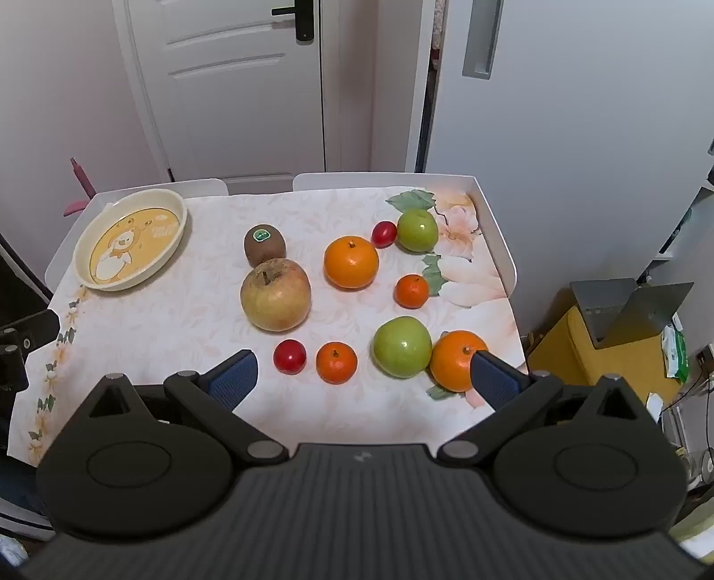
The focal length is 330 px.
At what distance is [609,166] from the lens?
1.744 ft

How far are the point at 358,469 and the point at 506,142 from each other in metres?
0.58

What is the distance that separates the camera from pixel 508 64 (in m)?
0.39

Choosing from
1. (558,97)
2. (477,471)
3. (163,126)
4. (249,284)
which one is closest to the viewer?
(477,471)

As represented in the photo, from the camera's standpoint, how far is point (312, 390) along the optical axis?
300 mm

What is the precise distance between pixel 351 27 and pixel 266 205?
916 millimetres

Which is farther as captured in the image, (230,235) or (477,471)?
(230,235)

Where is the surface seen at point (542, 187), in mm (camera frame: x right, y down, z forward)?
(364, -174, 581)

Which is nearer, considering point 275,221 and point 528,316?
point 275,221

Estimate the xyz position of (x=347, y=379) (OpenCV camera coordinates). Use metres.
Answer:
(-0.012, 0.097, 0.298)

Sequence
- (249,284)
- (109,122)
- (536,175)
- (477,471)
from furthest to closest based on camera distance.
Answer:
(109,122)
(536,175)
(249,284)
(477,471)

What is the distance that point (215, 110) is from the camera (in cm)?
116.3

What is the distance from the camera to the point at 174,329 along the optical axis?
0.33 metres

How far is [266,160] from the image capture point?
1384 millimetres

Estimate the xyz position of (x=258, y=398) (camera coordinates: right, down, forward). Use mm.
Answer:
(-98, 118, 292)

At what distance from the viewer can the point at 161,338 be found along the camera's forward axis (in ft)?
1.06

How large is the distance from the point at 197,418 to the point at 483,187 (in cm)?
61.5

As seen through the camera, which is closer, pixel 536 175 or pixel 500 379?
pixel 500 379

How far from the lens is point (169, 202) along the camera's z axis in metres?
0.45

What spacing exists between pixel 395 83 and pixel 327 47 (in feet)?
2.04

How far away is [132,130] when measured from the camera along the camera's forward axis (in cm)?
107.6

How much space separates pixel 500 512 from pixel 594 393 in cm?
5.0

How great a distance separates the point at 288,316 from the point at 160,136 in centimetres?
139.4
